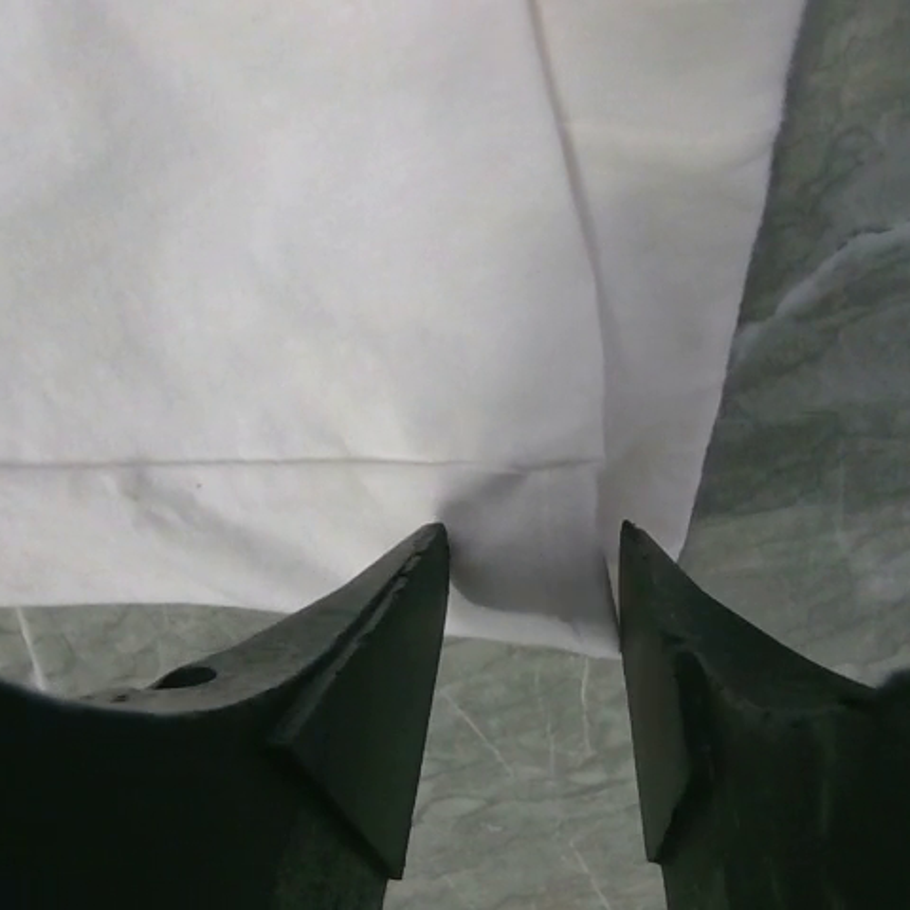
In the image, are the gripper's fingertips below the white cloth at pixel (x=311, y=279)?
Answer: yes
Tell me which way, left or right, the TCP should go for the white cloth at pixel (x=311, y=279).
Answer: left
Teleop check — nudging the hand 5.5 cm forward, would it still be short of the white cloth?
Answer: no
